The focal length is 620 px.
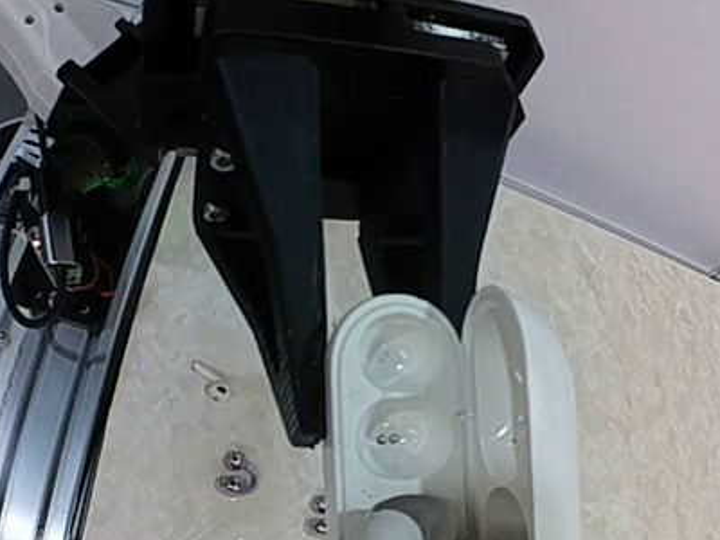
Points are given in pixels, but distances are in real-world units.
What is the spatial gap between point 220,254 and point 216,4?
6.0 centimetres

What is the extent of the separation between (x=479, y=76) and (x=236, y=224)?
0.07 metres

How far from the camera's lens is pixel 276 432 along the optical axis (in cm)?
40.7

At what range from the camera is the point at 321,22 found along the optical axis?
126 mm

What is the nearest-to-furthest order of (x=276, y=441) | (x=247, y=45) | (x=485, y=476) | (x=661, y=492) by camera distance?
1. (x=485, y=476)
2. (x=247, y=45)
3. (x=276, y=441)
4. (x=661, y=492)

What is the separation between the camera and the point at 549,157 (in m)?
0.63

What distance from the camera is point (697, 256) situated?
753 millimetres

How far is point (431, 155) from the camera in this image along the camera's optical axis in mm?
130

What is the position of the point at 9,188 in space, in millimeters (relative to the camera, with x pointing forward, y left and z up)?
(397, 256, 59)

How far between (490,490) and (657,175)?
639 mm

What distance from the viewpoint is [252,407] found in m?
0.41

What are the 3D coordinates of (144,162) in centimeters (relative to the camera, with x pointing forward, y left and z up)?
(32.8, 12.1, 6.0)

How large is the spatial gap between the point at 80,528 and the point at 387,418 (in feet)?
1.04

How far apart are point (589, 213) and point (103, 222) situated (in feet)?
1.76

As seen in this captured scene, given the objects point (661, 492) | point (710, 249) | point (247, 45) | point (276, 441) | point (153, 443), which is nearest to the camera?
point (247, 45)

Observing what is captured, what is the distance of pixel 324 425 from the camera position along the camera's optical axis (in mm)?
112

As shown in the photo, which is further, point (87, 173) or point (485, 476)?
point (87, 173)

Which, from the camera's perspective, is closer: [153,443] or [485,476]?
[485,476]

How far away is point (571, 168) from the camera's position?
0.64 metres

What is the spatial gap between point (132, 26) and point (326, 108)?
0.23 metres

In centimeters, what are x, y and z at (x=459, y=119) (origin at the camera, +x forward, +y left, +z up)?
(12.8, -2.1, 3.2)

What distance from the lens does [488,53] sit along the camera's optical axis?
0.14 m
